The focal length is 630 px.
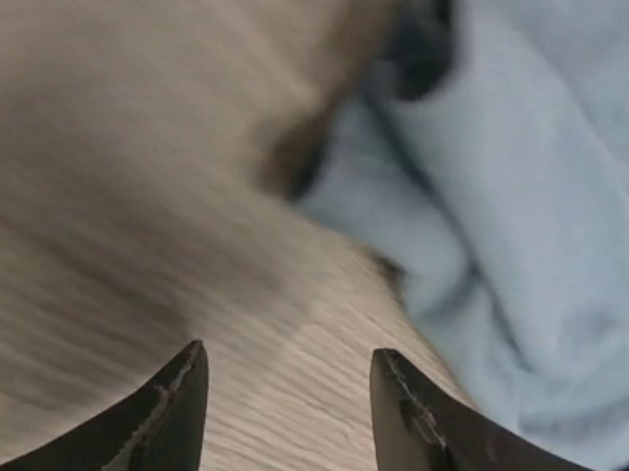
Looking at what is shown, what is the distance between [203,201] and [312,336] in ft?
0.182

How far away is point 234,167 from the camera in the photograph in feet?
0.485

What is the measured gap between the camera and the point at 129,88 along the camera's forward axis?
0.421 ft

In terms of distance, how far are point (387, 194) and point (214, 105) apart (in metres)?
0.051

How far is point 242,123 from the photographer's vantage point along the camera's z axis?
0.146m

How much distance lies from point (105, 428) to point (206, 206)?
65 millimetres

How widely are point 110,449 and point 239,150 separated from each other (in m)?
0.081

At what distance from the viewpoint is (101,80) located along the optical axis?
0.124 m

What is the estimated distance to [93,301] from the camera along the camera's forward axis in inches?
5.30

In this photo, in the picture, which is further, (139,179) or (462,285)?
(462,285)

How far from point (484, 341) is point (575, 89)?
0.092m

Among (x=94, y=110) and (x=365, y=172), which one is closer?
(x=94, y=110)

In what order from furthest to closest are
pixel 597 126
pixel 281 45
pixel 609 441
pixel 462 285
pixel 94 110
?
1. pixel 609 441
2. pixel 597 126
3. pixel 462 285
4. pixel 281 45
5. pixel 94 110

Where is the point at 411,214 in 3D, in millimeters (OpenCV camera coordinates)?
(26, -5, 166)

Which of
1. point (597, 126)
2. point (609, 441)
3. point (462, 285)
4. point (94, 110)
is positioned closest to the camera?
point (94, 110)

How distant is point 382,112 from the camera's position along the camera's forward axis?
0.547ft

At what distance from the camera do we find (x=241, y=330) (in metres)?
0.161

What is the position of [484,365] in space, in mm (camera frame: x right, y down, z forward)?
(62, 48, 226)

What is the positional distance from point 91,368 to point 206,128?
0.060 meters

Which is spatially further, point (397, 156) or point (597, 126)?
point (597, 126)

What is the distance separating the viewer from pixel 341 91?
161 millimetres

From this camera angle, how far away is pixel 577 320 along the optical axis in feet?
0.834

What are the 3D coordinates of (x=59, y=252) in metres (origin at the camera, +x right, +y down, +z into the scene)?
(-0.052, 0.003, 0.128)
